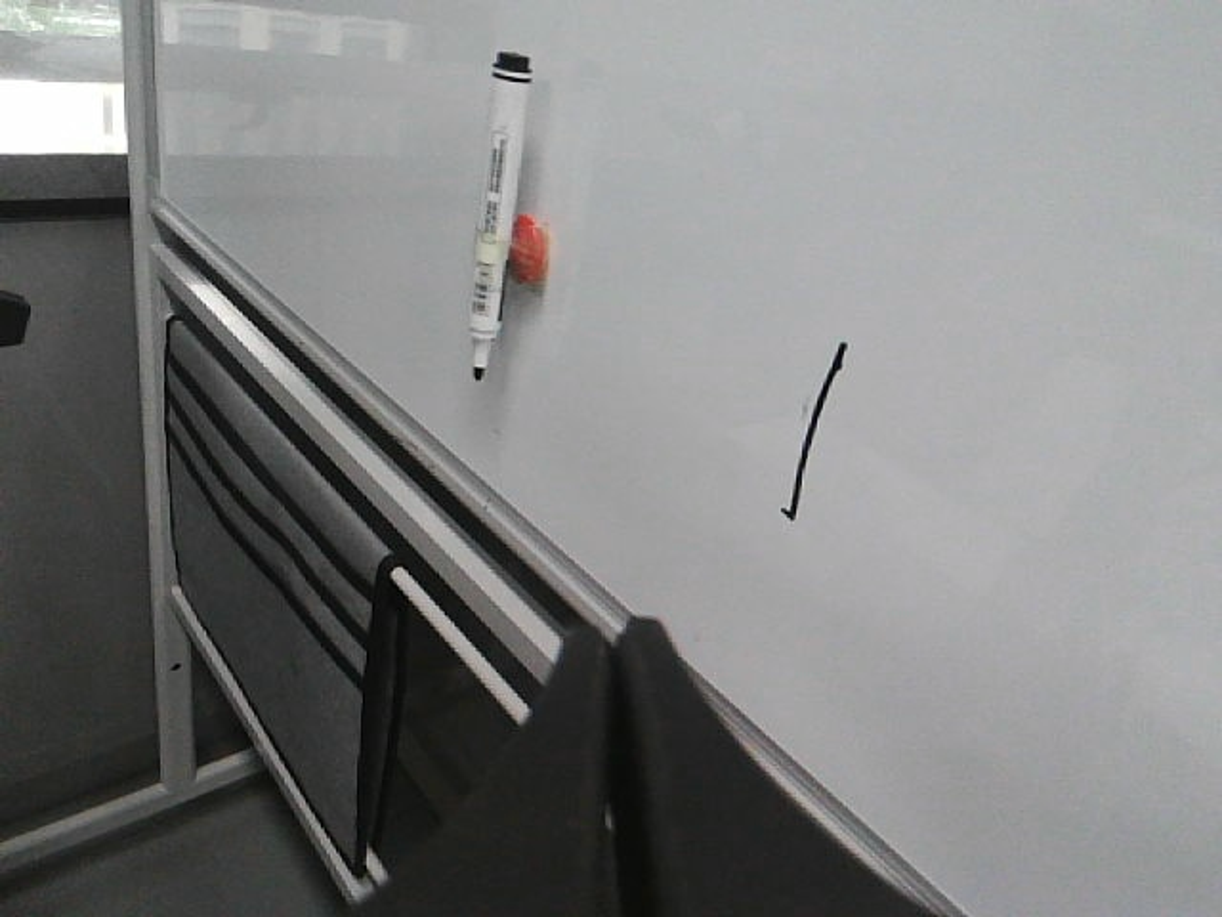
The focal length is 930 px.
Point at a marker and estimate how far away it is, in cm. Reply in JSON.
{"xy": [510, 71], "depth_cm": 35.9}
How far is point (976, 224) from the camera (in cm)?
25.3
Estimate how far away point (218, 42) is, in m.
0.627
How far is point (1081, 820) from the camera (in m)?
0.260
